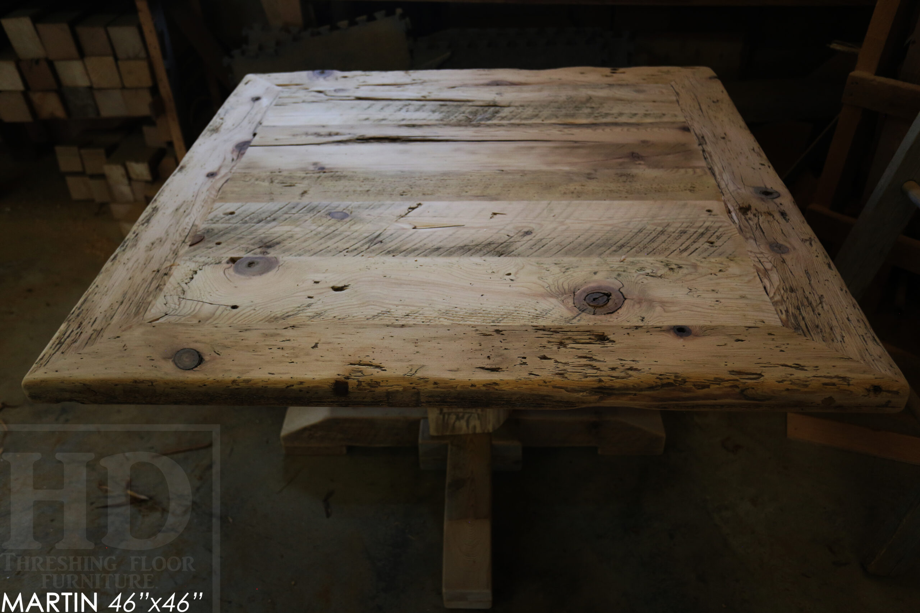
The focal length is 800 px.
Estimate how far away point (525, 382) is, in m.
1.02
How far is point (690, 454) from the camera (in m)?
1.73
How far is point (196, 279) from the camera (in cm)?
116.1
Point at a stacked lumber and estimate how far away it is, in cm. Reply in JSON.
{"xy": [117, 169], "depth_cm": 236.6}
